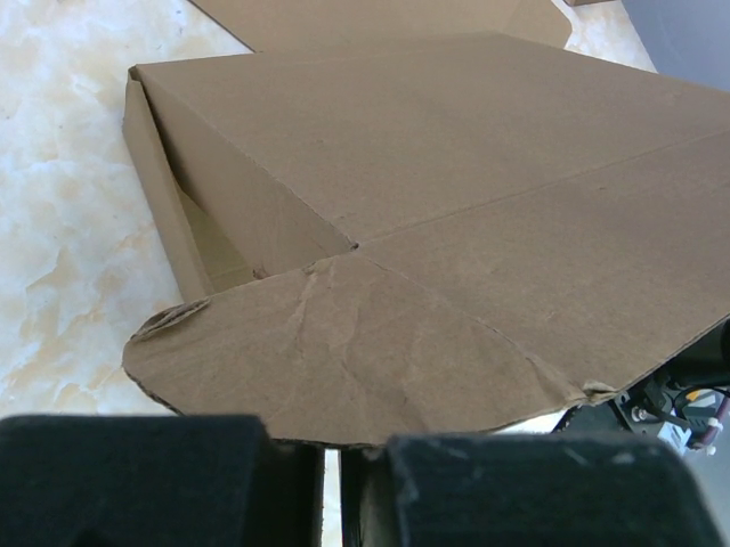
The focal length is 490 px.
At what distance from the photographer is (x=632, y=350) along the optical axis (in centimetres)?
9.2

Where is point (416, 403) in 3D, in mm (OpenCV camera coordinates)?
(8, 21, 79)

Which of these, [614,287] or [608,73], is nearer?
[614,287]

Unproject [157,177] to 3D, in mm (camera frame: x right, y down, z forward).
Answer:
(-97, -45, 223)

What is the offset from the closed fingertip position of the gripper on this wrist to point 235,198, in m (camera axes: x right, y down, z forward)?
(-0.036, -0.045, 0.021)

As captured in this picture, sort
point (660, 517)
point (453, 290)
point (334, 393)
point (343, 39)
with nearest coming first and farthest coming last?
point (660, 517) → point (334, 393) → point (453, 290) → point (343, 39)

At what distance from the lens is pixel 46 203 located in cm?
25.0

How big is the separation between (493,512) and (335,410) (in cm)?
4.8

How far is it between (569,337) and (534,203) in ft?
0.175

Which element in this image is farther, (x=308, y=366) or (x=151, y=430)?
(x=308, y=366)

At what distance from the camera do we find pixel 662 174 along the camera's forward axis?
0.516ft

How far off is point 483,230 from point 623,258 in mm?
32

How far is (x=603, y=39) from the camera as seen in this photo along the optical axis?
548 millimetres

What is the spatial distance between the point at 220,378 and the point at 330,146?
0.329 feet

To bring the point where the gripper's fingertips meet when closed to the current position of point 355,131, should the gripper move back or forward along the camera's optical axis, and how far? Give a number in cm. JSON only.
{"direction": "forward", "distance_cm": 2.4}

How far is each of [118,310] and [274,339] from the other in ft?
0.682

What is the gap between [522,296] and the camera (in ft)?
0.336

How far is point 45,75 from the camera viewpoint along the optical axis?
0.848 feet

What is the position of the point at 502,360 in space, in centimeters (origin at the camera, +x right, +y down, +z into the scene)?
(2.4, 1.5, 8.7)

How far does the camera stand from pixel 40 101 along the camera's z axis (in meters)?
0.255

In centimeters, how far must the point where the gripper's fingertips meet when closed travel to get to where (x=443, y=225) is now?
4.9

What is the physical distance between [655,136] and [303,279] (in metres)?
0.152

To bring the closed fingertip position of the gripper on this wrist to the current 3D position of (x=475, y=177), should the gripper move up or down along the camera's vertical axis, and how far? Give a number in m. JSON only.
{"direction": "up", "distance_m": 0.048}

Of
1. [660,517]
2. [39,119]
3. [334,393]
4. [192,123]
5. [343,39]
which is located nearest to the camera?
[660,517]

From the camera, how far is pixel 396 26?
39.0 centimetres

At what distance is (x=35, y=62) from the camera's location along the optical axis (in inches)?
10.11

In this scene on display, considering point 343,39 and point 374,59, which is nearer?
point 374,59
